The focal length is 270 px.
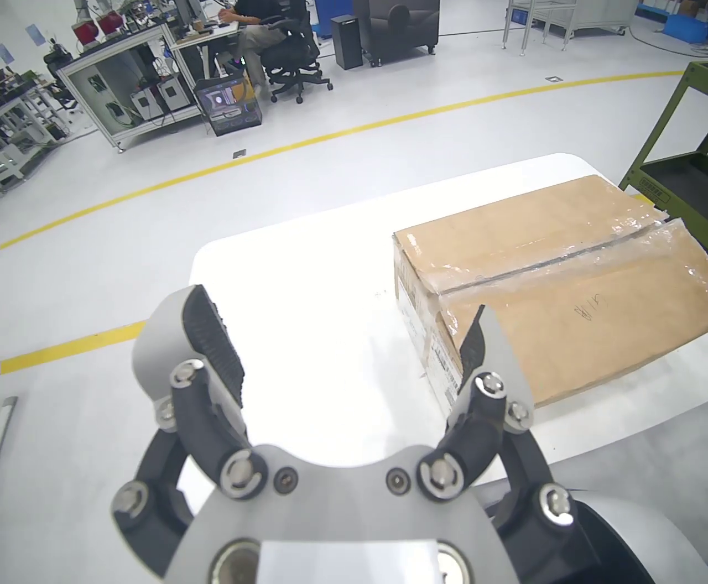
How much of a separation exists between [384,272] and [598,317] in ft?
1.091

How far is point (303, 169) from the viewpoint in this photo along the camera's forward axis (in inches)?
75.39

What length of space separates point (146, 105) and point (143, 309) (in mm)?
2462

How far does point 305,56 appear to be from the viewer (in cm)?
250.9

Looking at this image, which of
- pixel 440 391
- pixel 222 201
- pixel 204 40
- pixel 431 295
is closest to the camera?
pixel 431 295

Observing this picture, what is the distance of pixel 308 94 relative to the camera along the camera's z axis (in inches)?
107.42

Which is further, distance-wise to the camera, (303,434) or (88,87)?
(88,87)

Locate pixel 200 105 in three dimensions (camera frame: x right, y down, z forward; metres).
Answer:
(-1.328, -1.732, 2.328)

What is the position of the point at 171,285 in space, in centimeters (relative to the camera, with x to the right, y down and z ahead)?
(-97.2, -5.2, 145.7)

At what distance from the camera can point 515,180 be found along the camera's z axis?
0.609 m

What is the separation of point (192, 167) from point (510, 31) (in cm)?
422.0

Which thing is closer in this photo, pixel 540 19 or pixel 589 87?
pixel 589 87

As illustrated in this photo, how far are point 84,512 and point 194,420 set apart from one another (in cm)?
144.6

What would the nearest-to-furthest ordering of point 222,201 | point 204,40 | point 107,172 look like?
point 222,201
point 204,40
point 107,172

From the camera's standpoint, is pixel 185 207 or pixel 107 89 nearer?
pixel 185 207

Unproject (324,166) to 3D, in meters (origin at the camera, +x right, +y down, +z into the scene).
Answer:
(-0.143, -0.920, 1.894)

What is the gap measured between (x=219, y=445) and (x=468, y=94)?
3.006m

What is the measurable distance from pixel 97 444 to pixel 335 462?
1.257m

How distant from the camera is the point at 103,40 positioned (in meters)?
2.297

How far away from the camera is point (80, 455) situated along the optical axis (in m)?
0.987

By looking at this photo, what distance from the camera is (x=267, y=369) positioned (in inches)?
17.61

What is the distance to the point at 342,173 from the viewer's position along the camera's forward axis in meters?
1.813

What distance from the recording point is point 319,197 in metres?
1.699
